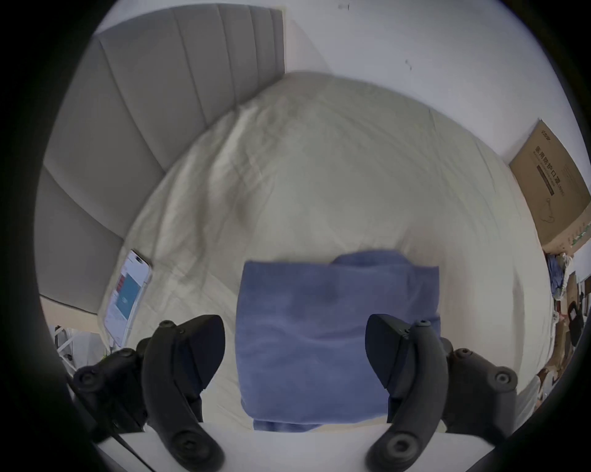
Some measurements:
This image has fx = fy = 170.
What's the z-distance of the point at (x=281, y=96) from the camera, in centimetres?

Depth: 46.2 cm.

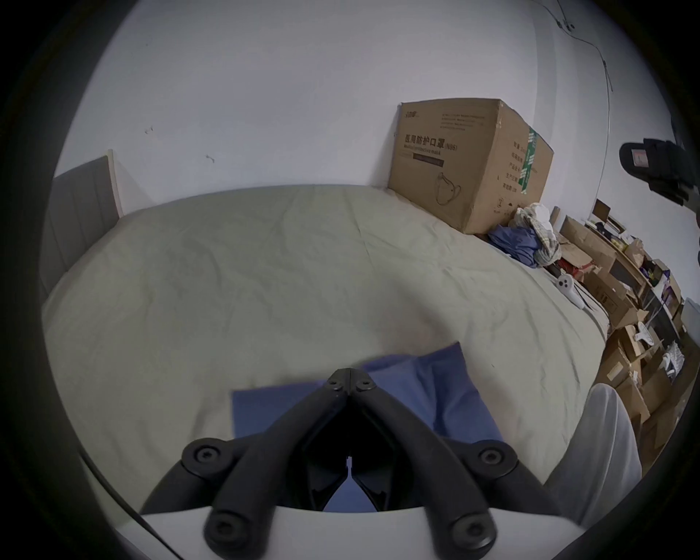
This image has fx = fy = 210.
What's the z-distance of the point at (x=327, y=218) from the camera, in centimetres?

Depth: 56.6 cm.

